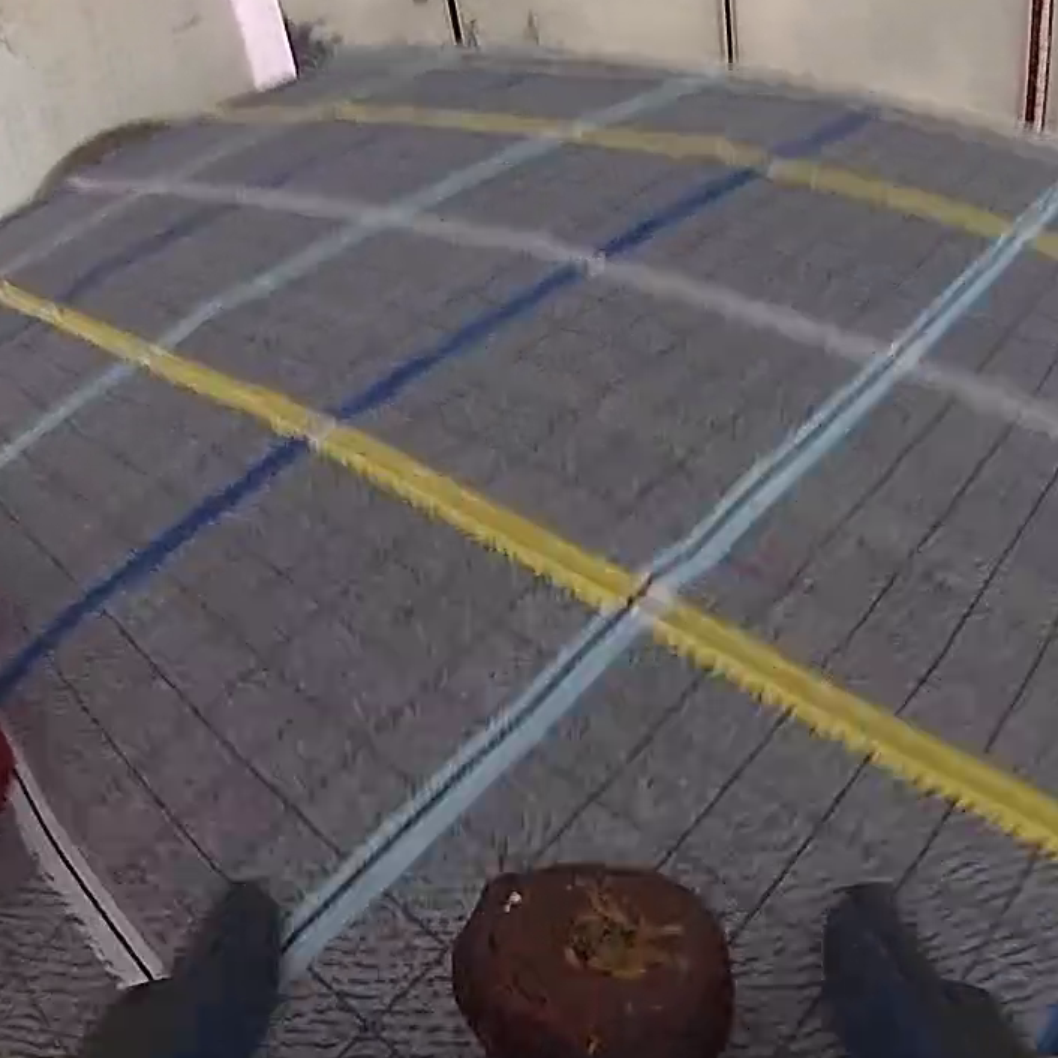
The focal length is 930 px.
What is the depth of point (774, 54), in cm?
85.6
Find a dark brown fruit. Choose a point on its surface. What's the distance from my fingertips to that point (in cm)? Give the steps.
Where the fingertips would meet: pixel (561, 911), depth: about 12.9 cm
Dark brown fruit: pixel (589, 997), depth: about 10.4 cm
Ahead = object depth - fingertip depth = 10.4 - 12.9 = -2.5 cm
Right of the fingertips: about 0.3 cm
Down from the fingertips: about 0.4 cm
Straight-line distance = sqrt(ahead^2 + right^2 + down^2) = sqrt((-2.5)^2 + 0.3^2 + 0.4^2) = 2.5 cm
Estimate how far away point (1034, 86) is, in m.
0.57
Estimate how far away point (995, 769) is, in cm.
14.0
